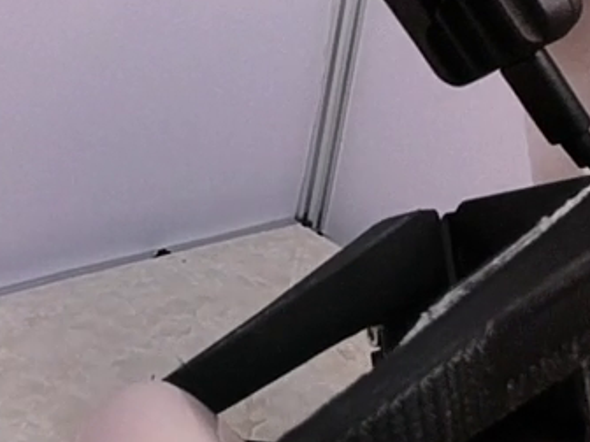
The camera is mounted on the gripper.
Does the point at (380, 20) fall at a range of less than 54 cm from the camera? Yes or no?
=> No.
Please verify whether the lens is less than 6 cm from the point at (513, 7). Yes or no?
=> No.
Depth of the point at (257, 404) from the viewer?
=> 45.7 cm.
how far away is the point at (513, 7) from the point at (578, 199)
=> 3.9 cm.
